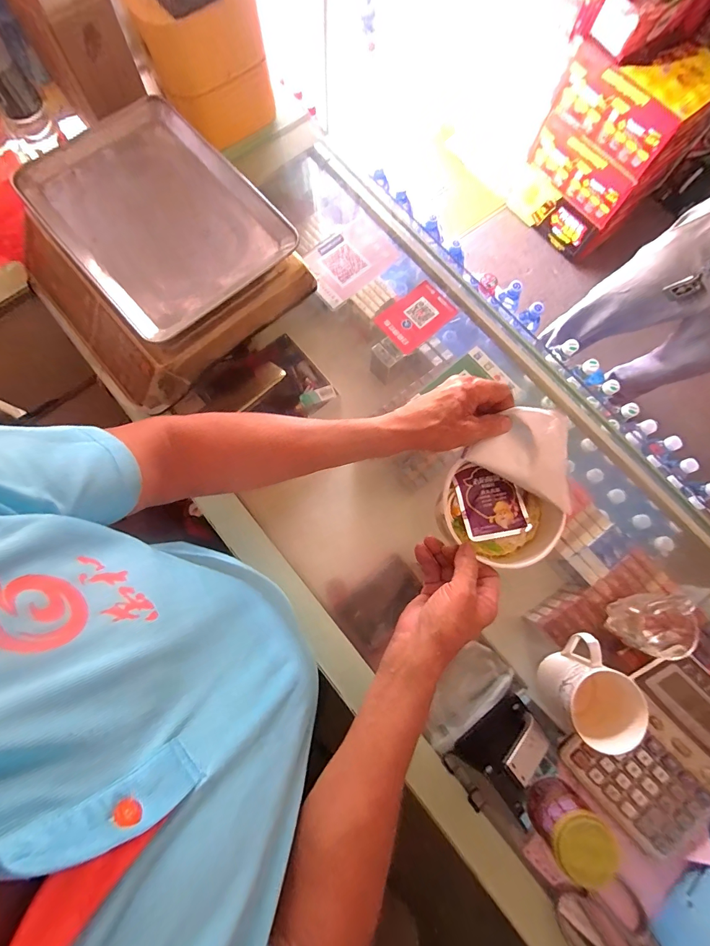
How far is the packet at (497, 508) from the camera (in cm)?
44.1
